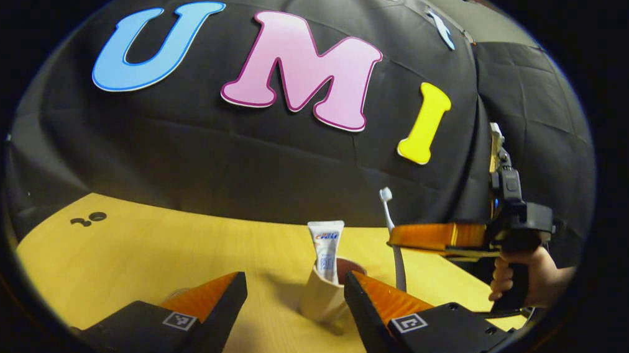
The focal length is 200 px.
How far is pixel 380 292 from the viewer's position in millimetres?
105

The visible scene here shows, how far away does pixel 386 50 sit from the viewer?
1.487 feet

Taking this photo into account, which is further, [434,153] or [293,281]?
[434,153]

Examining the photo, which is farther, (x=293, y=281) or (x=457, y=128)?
(x=457, y=128)

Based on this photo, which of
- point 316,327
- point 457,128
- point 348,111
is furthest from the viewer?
point 457,128

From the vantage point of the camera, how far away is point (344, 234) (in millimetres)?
573

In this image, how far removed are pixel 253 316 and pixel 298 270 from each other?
154 millimetres

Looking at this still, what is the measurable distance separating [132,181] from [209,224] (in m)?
0.26

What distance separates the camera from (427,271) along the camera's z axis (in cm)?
41.4

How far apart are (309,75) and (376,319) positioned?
0.49 meters

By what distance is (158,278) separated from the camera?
19.9 centimetres

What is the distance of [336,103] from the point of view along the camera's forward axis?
453 mm

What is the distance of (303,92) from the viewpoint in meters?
0.42

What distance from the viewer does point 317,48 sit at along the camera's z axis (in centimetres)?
38.9

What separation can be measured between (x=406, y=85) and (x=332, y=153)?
13.83 inches

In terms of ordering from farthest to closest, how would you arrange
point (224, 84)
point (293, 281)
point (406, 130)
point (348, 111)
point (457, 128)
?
point (457, 128), point (406, 130), point (348, 111), point (224, 84), point (293, 281)

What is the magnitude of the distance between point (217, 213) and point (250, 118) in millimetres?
289

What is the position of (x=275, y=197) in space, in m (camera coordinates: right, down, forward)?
(-0.101, 0.061, 0.500)

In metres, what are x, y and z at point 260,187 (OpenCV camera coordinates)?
(-0.134, 0.031, 0.478)

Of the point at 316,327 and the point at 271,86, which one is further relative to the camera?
the point at 271,86

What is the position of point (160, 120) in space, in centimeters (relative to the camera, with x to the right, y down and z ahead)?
(-33.1, -14.7, 32.4)

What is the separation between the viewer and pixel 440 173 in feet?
2.15

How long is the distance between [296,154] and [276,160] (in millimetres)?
50
